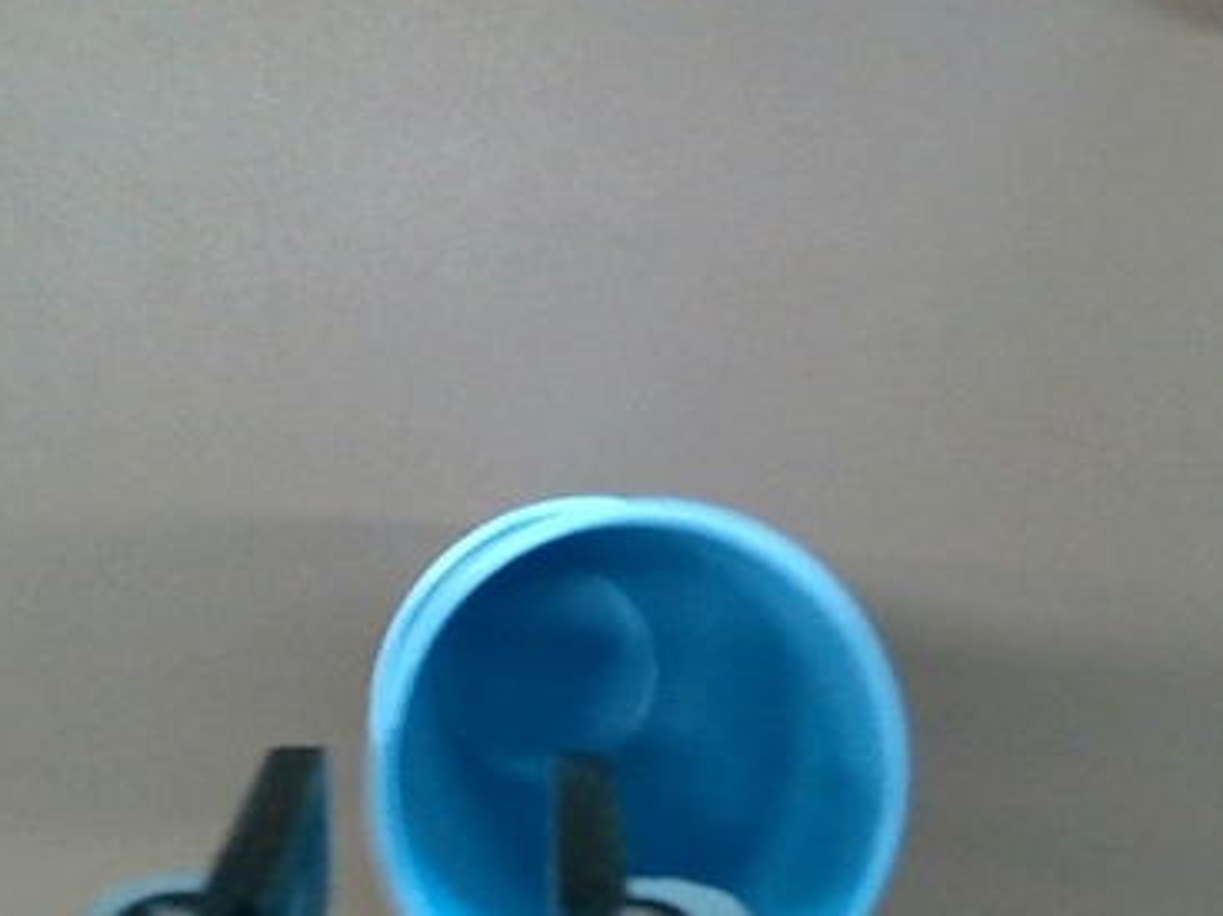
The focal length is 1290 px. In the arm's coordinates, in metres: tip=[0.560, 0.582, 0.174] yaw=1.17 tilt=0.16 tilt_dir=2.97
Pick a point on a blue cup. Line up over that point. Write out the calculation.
Blue cup: at (664, 637)
Spot straight below the gripper: (497, 649)
Offset right in the picture: about 0.037 m
Offset up in the picture: about 0.004 m
Picture right, in the arm's axes = (cos(yaw), sin(yaw)) = (cos(1.17), sin(1.17)) = (0.390, 0.921)
Picture up, in the arm's axes = (-sin(yaw), cos(yaw)) = (-0.921, 0.390)
Move = offset right * picture right + offset up * picture up = 0.037 * (0.390, 0.921) + 0.004 * (-0.921, 0.390) = (0.011, 0.036) m
New position = tip + move = (0.560, 0.582) + (0.011, 0.036) = (0.571, 0.618) m
Length of the move = sqrt(0.011^2 + 0.036^2) = 0.038 m
Lined up already (within 0.02 m)? 0.038 >= 0.02, so no
